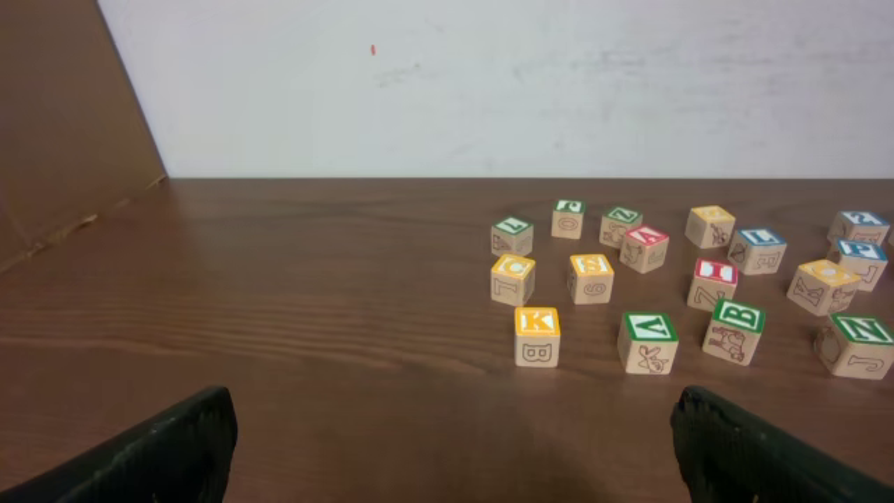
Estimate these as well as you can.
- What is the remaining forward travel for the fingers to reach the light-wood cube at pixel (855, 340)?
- Around 163 millimetres forward.
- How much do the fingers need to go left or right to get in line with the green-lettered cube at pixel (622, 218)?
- My estimate is 166 millimetres right.
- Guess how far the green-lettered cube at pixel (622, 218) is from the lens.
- It's roughly 437 millimetres from the lens.
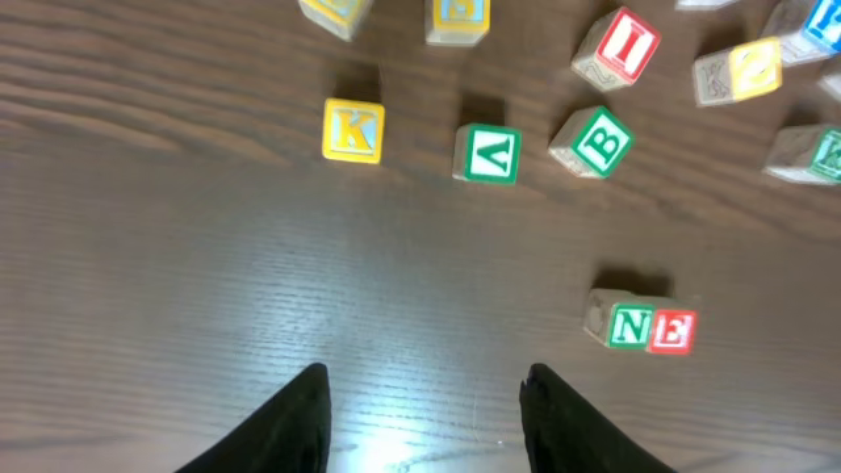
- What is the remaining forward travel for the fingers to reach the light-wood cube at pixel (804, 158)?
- Around 193 millimetres forward.
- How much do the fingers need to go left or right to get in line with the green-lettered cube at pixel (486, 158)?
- My estimate is 35 millimetres right.
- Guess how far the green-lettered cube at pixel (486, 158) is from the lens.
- It's roughly 235 millimetres from the lens.
